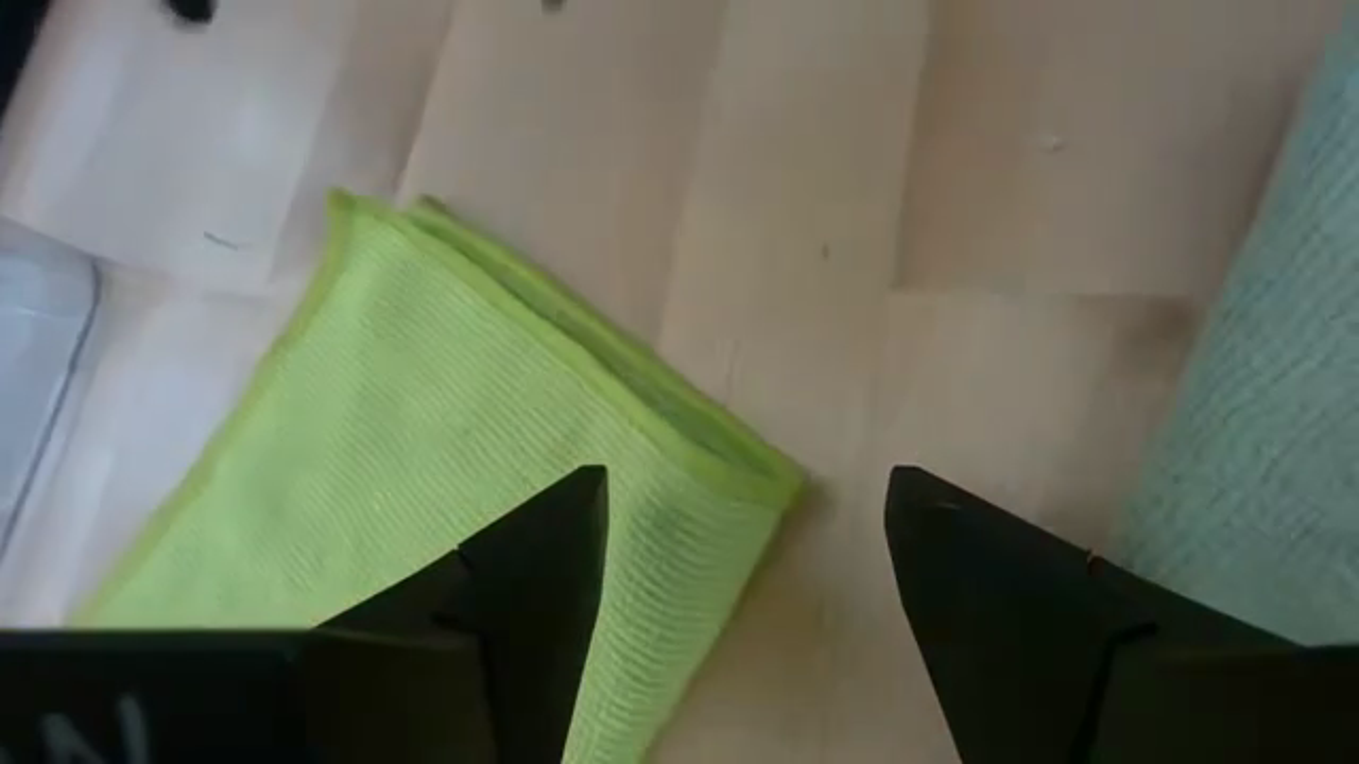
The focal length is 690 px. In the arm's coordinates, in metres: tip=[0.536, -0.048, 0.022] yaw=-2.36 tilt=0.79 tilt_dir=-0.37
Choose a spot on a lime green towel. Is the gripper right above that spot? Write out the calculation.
Lime green towel: pixel (451, 385)
Where the gripper would land: (777, 525)
Error right in the picture ≈ -0.081 m
Error up in the picture ≈ 0.039 m
Picture right, in the arm's axes = (cos(yaw), sin(yaw)) = (cos(-2.36), sin(-2.36)) = (-0.710, -0.704)
Picture up, in the arm's axes = (-sin(yaw), cos(yaw)) = (0.704, -0.710)
Move = error right · picture right + error up · picture up = -0.081 · (-0.710, -0.704) + 0.039 · (0.704, -0.710) = (0.085, 0.029) m
Target = tip + move = (0.536, -0.048) + (0.085, 0.029) = (0.621, -0.019) m
Length of the move = √(0.085² + 0.029²) = 0.090 m
Lined up (within 0.02 m)? 0.090 ≥ 0.02, so no
